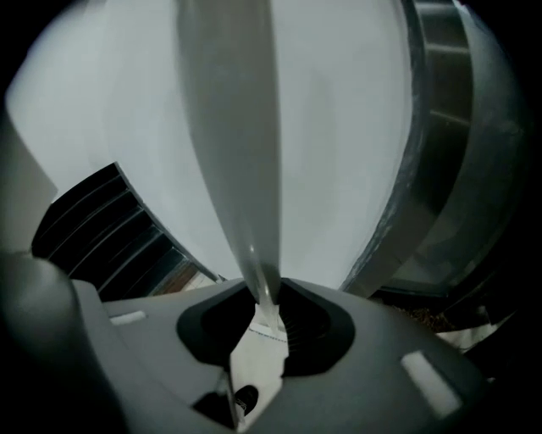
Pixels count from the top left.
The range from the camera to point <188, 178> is 35.6 cm.
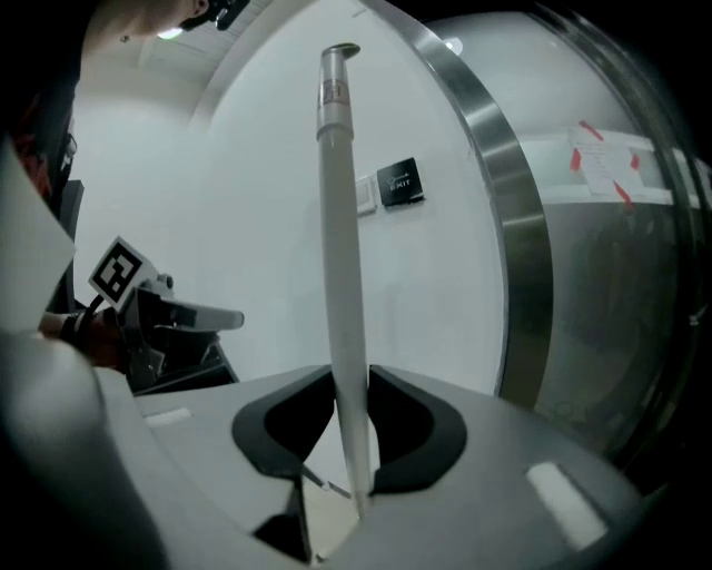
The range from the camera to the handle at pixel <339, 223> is 8.3 cm.
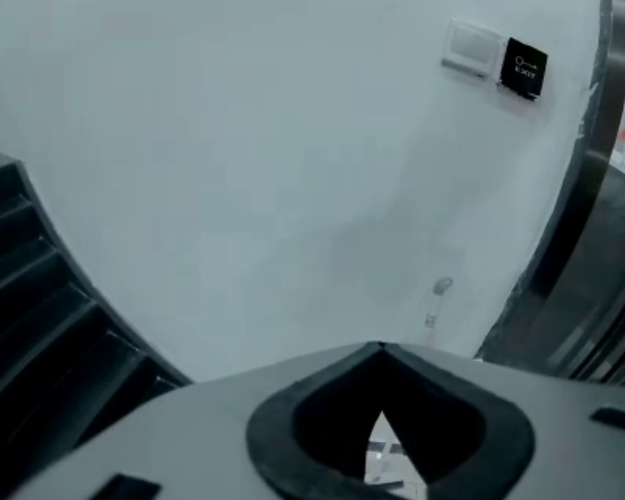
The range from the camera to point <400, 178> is 39.1 cm.
